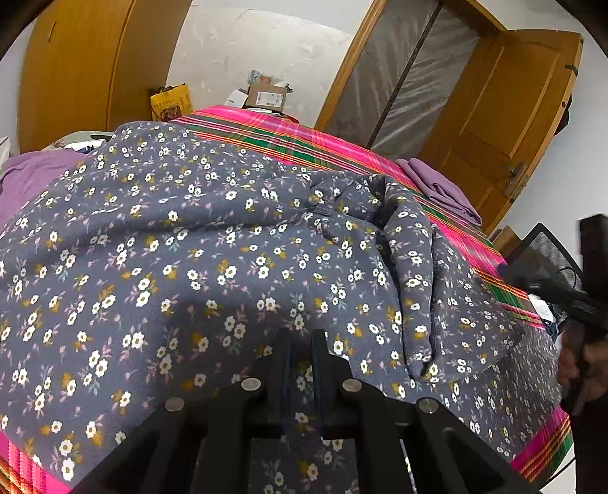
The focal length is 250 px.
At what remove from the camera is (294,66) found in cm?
108.7

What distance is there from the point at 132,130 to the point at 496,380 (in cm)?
44.9

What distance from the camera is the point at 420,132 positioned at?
1.589 m

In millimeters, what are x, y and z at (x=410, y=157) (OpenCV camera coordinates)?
(834, -724, 1733)

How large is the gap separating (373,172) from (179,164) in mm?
362

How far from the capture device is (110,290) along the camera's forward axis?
0.100 meters

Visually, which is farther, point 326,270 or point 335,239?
point 335,239

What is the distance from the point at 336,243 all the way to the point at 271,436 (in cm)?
15.2

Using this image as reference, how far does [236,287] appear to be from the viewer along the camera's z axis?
5.34 inches

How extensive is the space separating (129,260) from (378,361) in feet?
0.516

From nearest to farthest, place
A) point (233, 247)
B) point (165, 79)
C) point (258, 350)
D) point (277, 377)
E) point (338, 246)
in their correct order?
point (277, 377), point (258, 350), point (233, 247), point (338, 246), point (165, 79)

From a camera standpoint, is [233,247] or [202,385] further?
[233,247]

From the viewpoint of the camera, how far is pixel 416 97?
141.1cm

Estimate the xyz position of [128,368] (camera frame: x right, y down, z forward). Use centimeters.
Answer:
(-7.7, 5.1, 7.8)

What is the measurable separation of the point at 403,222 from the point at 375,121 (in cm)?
168.1

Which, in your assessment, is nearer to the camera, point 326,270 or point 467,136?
point 326,270

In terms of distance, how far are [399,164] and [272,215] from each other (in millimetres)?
572

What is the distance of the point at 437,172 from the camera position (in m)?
0.604

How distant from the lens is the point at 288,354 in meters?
0.090

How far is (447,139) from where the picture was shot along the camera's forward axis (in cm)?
133.9

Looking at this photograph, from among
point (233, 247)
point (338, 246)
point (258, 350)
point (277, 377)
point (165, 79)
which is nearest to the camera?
point (277, 377)

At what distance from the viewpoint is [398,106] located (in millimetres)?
1471

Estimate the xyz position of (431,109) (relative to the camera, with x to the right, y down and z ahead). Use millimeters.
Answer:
(940, -1046, 1458)
